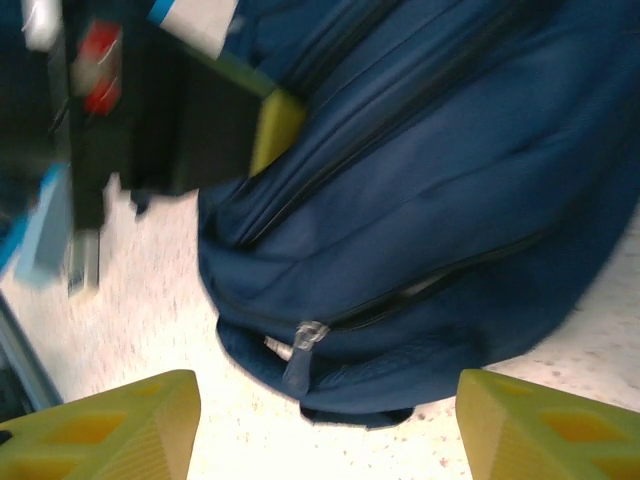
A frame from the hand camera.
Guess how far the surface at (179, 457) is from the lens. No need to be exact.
0.08 meters.
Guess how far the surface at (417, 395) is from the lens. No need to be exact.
0.18 meters.
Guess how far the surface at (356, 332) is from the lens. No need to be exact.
0.18 meters.
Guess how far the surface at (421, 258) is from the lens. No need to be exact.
0.15 meters.
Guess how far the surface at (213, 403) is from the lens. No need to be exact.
0.29 meters.
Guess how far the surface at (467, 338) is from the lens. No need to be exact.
0.17 meters.
